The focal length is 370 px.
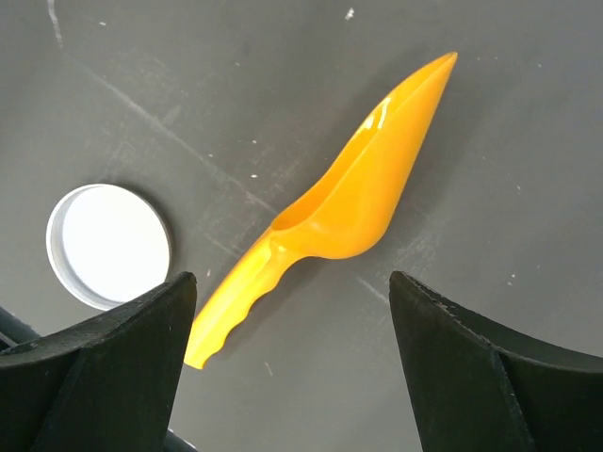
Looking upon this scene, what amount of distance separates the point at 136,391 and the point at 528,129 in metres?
0.226

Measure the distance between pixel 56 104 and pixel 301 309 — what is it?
207 mm

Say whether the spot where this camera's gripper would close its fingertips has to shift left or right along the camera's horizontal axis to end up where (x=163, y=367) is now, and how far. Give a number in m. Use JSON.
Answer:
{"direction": "left", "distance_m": 0.038}

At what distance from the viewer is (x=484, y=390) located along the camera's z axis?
0.243ft

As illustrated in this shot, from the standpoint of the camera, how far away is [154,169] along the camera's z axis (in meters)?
0.236

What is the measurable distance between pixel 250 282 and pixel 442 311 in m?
0.127

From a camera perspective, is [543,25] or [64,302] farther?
[64,302]

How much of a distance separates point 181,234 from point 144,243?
0.085ft

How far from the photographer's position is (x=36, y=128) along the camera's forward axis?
0.240 meters

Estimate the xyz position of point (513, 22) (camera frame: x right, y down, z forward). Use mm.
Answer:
(114, -111, 196)

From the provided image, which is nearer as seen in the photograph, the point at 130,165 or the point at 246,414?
the point at 130,165

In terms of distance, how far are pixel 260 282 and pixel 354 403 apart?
11.7cm

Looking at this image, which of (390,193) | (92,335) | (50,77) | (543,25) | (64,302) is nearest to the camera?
(92,335)

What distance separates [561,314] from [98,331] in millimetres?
250

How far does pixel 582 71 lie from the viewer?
19.7 cm

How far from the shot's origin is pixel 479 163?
0.696 ft

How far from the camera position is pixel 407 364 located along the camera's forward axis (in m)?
0.125

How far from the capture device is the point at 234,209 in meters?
0.235

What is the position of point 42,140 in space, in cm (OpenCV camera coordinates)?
(-17.1, -5.8, 24.1)

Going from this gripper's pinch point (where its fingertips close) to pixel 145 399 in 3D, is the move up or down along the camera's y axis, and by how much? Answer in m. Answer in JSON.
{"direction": "down", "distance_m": 0.026}

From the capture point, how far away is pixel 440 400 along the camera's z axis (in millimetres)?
97

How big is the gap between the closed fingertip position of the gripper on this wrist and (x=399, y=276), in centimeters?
4.2

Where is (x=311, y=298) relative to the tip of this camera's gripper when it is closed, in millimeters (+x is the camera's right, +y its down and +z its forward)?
(10, 25, 91)

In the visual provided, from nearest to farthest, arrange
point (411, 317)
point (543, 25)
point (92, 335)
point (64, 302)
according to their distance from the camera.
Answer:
point (92, 335) < point (411, 317) < point (543, 25) < point (64, 302)

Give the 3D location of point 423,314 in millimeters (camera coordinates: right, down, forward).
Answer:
(36, 25, 109)

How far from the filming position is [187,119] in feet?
0.745

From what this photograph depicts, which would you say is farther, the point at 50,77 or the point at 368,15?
the point at 50,77
